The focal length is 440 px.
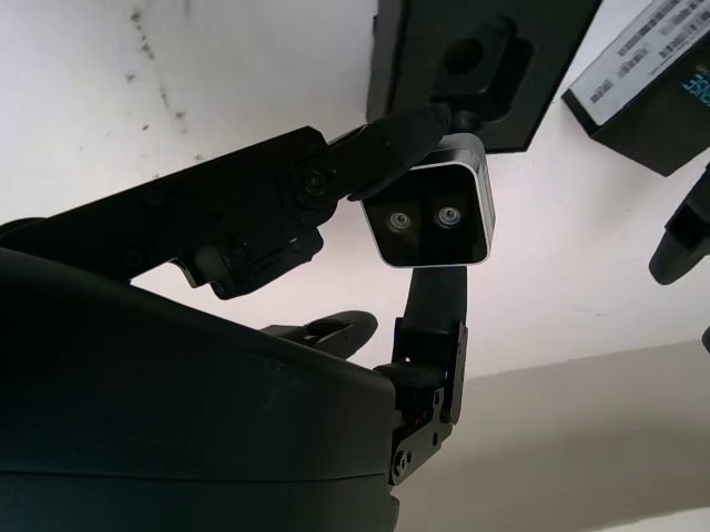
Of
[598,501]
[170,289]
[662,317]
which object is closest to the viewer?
[170,289]

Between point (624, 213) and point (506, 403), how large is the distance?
0.722 metres

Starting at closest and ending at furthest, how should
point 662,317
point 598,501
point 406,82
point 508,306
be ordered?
point 406,82
point 508,306
point 662,317
point 598,501

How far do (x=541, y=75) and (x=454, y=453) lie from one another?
3.325 feet

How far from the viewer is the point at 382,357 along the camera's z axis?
0.599 metres

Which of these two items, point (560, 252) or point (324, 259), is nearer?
point (324, 259)

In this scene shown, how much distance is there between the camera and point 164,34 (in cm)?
19.6

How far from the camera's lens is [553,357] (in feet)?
2.485

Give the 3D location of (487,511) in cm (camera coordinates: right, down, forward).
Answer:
(28.0, 55.9, 98.6)

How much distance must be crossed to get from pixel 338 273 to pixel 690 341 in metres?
0.811

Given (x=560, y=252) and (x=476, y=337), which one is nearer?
(x=560, y=252)

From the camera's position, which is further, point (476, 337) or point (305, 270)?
point (476, 337)

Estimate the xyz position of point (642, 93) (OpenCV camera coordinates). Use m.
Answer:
(0.147, -0.091, 0.227)

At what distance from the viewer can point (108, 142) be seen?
0.781 feet

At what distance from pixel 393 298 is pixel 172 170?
26.1 cm

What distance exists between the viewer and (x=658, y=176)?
0.359 meters

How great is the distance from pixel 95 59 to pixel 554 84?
8.56 inches

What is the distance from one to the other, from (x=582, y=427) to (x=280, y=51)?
116.5 cm

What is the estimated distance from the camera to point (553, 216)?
1.252ft

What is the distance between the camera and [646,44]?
0.227 metres

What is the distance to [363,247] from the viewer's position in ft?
1.207

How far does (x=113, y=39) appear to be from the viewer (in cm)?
19.4

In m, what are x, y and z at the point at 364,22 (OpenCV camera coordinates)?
(0.000, -0.118, 0.208)
